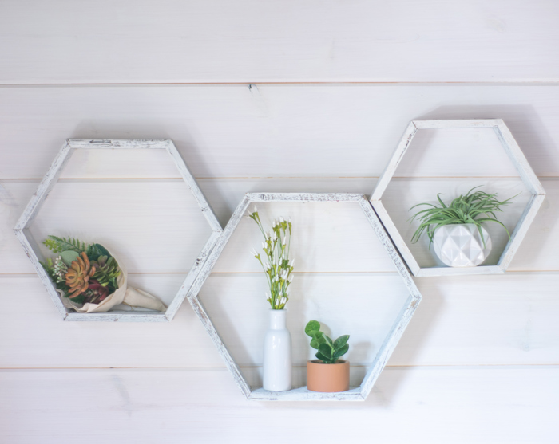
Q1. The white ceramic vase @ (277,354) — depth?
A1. around 0.973 m

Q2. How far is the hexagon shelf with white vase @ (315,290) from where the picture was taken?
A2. around 1.027 m

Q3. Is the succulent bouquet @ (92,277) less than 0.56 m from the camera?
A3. no

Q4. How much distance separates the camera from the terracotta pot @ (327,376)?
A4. around 0.972 m

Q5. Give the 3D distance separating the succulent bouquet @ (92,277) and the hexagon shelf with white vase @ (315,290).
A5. around 0.338 m

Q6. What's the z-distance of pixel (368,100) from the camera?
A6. around 1.027 m

